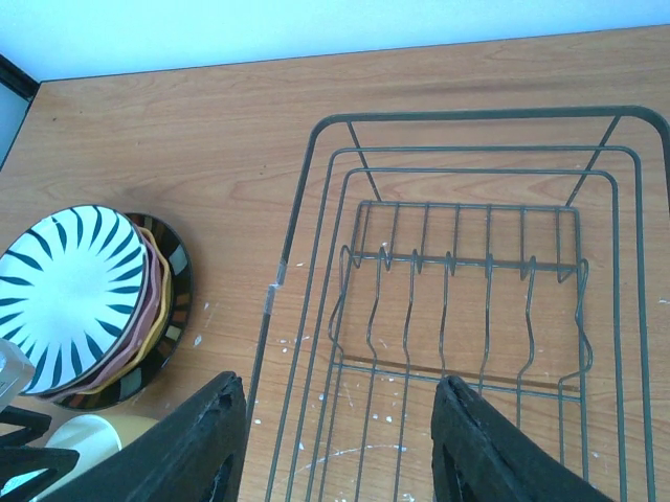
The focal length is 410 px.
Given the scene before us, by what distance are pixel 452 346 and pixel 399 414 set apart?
0.251ft

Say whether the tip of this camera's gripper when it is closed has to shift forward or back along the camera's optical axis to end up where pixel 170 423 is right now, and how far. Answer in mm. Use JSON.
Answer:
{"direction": "back", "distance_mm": 30}

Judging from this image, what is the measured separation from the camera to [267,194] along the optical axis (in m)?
0.48

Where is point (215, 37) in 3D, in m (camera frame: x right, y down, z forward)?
(-0.160, -0.283, 0.543)

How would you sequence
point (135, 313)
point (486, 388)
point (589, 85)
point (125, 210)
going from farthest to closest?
point (125, 210) → point (589, 85) → point (135, 313) → point (486, 388)

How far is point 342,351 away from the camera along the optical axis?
39.0 cm

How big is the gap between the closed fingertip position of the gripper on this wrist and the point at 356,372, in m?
0.30

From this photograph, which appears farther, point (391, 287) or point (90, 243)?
point (90, 243)

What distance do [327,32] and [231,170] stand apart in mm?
210

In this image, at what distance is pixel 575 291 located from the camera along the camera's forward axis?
0.36 m

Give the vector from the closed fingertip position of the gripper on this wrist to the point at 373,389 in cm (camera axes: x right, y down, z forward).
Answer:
(3.4, 9.6, 27.7)

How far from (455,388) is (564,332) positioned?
12.55 inches

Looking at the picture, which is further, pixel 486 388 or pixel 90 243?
pixel 90 243

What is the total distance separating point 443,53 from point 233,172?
28.8 cm

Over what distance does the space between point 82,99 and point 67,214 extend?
277 millimetres

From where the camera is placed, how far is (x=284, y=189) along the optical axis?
1.557ft

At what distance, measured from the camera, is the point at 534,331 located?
0.35 meters

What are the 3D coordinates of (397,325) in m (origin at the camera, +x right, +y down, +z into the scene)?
(0.059, 0.073, 0.387)

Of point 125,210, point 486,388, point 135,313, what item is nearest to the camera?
point 486,388

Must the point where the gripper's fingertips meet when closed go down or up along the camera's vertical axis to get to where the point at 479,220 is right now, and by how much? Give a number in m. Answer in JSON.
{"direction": "up", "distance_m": 0.061}

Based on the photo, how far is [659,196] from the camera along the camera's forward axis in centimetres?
36.5

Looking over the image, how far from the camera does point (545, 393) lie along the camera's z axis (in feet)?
1.09

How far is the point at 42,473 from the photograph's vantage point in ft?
0.97

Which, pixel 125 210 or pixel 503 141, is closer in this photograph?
pixel 503 141

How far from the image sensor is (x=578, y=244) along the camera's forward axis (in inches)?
14.45

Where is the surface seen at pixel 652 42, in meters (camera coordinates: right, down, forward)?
(0.328, -0.213, 0.418)

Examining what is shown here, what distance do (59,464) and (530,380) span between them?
0.37m
